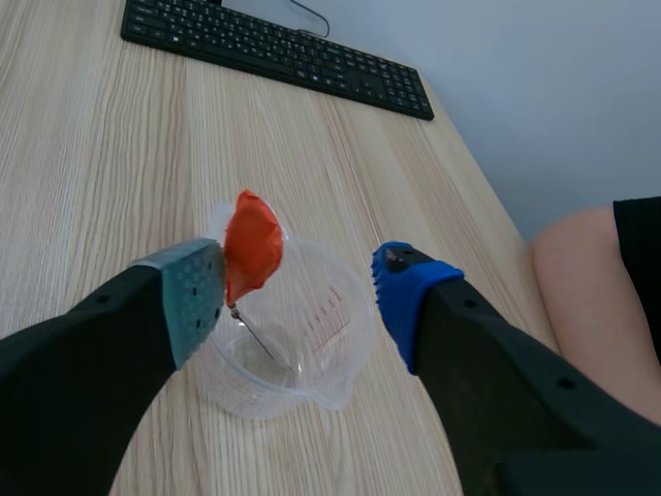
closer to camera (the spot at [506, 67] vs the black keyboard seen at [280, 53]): the black keyboard seen at [280, 53]
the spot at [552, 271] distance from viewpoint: 0.44 m
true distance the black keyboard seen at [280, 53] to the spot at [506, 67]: 0.36 m
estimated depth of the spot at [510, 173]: 0.73 m
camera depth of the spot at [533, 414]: 0.07 m
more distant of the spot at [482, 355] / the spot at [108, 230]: the spot at [108, 230]
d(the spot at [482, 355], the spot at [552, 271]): 0.40 m
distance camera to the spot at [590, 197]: 0.69 m
